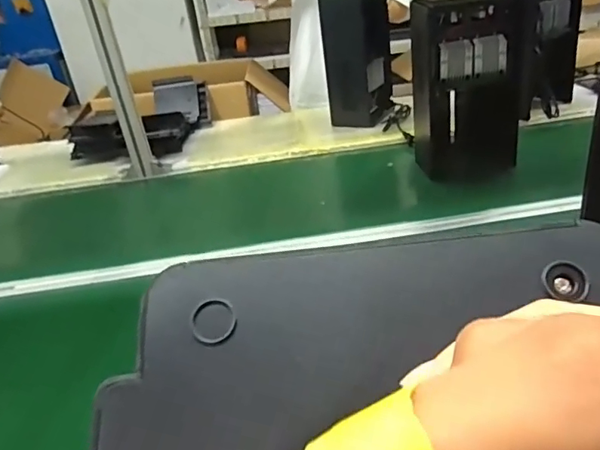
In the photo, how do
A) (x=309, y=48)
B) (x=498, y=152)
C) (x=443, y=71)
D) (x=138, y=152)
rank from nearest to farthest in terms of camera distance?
(x=443, y=71), (x=498, y=152), (x=138, y=152), (x=309, y=48)

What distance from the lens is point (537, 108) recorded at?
1222 mm

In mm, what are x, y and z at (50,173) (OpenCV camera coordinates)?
(-642, -135, 1378)

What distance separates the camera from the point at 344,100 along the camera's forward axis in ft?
4.551

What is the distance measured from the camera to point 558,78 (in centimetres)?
128.8

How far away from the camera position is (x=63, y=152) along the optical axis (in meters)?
1.422

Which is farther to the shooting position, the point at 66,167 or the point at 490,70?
the point at 66,167

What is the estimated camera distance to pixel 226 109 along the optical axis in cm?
163.1

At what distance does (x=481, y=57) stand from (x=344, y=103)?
0.476 meters

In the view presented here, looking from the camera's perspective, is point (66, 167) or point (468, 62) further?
point (66, 167)

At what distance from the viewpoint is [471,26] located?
3.137 ft

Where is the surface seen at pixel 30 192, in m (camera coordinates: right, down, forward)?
(-0.654, -0.080, 1.308)

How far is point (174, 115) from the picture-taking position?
4.765ft

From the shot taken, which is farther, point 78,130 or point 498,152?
point 78,130

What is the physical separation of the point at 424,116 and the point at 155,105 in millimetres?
883

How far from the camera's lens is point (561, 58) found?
1.268 m

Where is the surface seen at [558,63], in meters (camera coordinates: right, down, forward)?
(0.679, -0.425, 1.274)

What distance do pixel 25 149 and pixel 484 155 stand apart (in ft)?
4.116

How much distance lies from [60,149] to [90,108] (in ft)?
0.766

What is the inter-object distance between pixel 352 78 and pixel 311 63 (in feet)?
0.914

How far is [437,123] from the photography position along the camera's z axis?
3.423ft

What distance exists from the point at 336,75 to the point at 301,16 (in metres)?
0.354

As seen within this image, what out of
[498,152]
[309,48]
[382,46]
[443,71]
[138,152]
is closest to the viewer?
[443,71]
